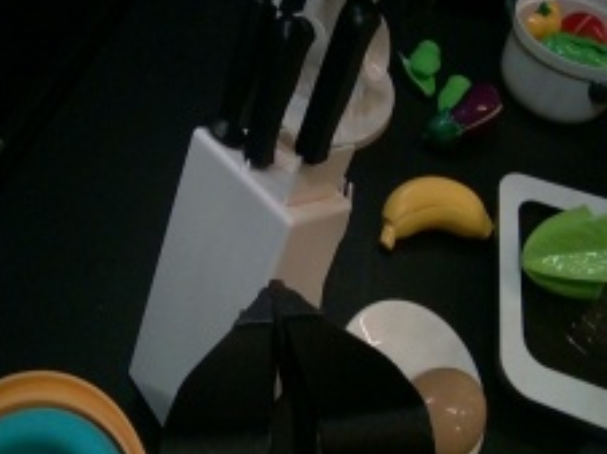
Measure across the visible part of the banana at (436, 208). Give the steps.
Physical size ≈ 7.8 cm
Endpoints: (382, 215), (480, 203)
Apparent size = √((480 - 382)² + (215 - 203)²) = 99 px
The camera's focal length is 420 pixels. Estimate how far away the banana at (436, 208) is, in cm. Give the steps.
Distance from the camera = focal length · physical size / apparent size = 420 · 7.8 / 99 = 33.1 cm
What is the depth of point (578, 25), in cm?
42.6
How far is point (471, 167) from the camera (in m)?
0.391
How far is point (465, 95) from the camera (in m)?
0.407
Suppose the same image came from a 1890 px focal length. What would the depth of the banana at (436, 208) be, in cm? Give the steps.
Distance from the camera = focal length · physical size / apparent size = 1890 · 7.8 / 99 = 148.9 cm
